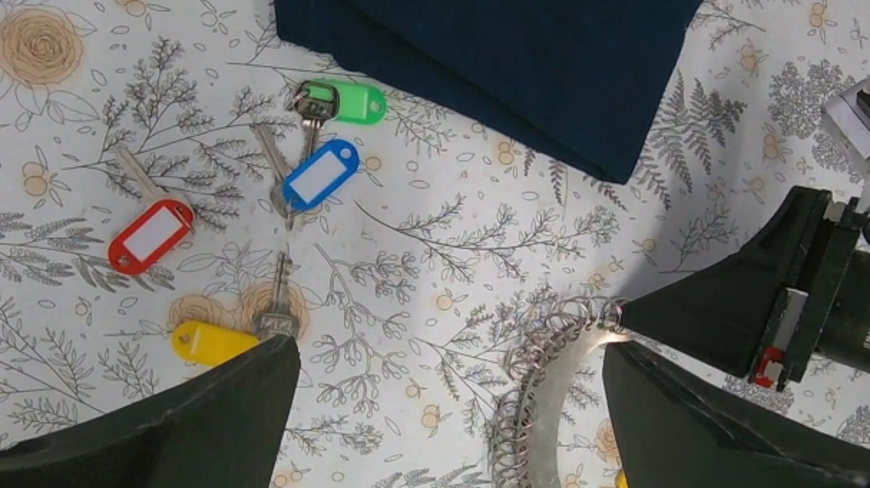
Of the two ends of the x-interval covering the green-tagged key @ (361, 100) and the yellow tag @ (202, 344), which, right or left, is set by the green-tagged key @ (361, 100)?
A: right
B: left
A
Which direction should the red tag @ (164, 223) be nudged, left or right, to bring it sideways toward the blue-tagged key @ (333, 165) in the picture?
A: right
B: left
A
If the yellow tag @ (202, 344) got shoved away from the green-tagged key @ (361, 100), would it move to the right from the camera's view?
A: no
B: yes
A
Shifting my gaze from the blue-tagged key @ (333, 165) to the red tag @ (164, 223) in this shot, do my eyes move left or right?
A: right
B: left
B
